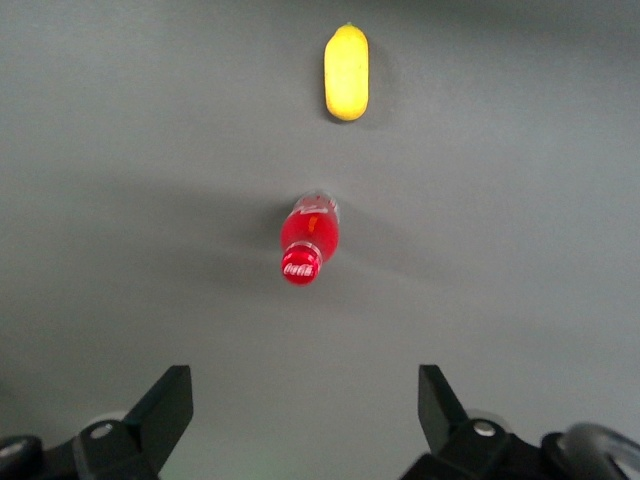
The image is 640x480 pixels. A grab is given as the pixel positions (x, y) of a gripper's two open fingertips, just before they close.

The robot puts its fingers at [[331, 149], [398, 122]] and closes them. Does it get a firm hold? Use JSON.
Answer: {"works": false, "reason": "misses"}

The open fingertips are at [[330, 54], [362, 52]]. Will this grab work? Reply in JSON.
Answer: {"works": false, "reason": "too_narrow"}

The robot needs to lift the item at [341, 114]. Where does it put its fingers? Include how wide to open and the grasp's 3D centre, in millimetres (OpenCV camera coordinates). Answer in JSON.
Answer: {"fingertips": [[314, 74], [378, 74]], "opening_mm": 62, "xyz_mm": [21, -162, 374]}

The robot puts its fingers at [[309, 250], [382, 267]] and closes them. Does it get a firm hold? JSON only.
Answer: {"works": false, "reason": "finger_hits_object"}

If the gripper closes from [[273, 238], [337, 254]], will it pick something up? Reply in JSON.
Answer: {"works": true}

